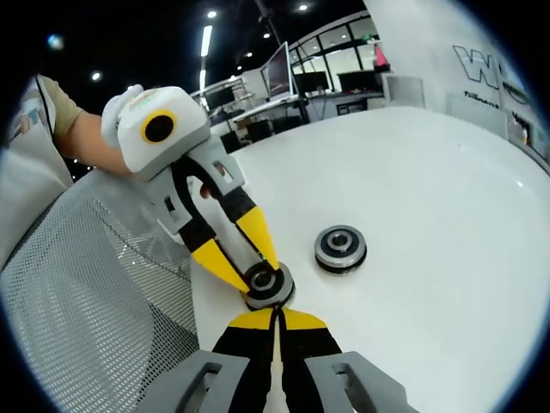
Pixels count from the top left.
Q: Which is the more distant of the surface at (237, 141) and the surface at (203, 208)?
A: the surface at (237, 141)
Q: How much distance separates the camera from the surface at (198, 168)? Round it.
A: 5 inches
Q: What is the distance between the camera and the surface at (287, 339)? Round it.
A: 3 inches
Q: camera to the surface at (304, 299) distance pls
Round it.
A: 5 inches
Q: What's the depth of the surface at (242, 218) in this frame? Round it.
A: 5 inches
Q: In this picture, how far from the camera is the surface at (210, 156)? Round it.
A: 5 inches
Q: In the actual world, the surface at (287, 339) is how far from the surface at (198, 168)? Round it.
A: 5 inches
